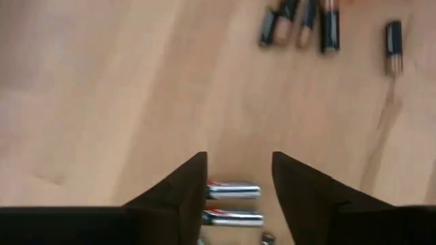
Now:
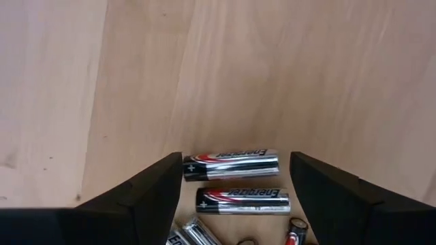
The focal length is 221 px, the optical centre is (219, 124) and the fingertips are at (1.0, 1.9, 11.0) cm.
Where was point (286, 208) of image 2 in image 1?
[260, 222]
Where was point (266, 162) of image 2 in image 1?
[248, 189]
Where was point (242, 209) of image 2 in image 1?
[231, 222]
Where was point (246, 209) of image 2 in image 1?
[233, 222]
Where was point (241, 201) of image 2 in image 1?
[230, 216]
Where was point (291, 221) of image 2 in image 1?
[263, 234]
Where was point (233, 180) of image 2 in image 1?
[226, 202]
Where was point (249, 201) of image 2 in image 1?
[236, 216]
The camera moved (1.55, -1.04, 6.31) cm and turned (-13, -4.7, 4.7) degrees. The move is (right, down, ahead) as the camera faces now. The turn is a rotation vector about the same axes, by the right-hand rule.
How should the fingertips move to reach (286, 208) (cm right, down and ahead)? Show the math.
Same point in image 1: (260, 222)
Lens distortion: small
With the camera's turn undone = (260, 222) rotated by (13, 4.7, -4.7) degrees = (281, 164)
Parallax in y = 164 − 208 = -44 px
Pixels from centre = 164 − 124 = 40 px
Depth = (focal length × move down − pixels from centre × move ahead) ÷ parallax = (221 × (-1.04) − 40 × 6.31) ÷ (-44) = (-229.84 − 252.4) ÷ (-44) = -482.24 ÷ (-44) = 11.0 cm
Right of the camera = (x − centre x) × depth ÷ focal length = (286 − 219) × 11.0 ÷ 221 = 3.3 cm
Down from the camera = (y − centre y) × depth ÷ focal length = (208 − 124) × 11.0 ÷ 221 = 4.2 cm
From the fingertips = (right, down, depth) − fingertips = (3.3, 4.2, 11.0) − (1.0, 1.9, 11.0) = (2.3, 2.3, 0.0) cm
Would the fingertips close on that exact spot? no
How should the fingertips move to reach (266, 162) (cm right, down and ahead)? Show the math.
Same point in image 1: (248, 189)
Lens distortion: small
With the camera's turn undone = (248, 189) rotated by (13, 4.7, -4.7) degrees = (268, 134)
Parallax in y = 134 − 162 = -28 px
Pixels from centre = 134 − 124 = 10 px
Depth = (focal length × move down − pixels from centre × move ahead) ÷ parallax = (221 × (-1.04) − 10 × 6.31) ÷ (-28) = (-229.84 − 63.1) ÷ (-28) = -292.94 ÷ (-28) = 10.5 cm
Right of the camera = (x − centre x) × depth ÷ focal length = (266 − 219) × 10.5 ÷ 221 = 2.2 cm
Down from the camera = (y − centre y) × depth ÷ focal length = (162 − 124) × 10.5 ÷ 221 = 1.8 cm
From the fingertips = (right, down, depth) − fingertips = (2.2, 1.8, 10.5) − (1.0, 1.9, 11.0) = (1.2, -0.1, -0.5) cm
Would the fingertips close on that exact spot? yes
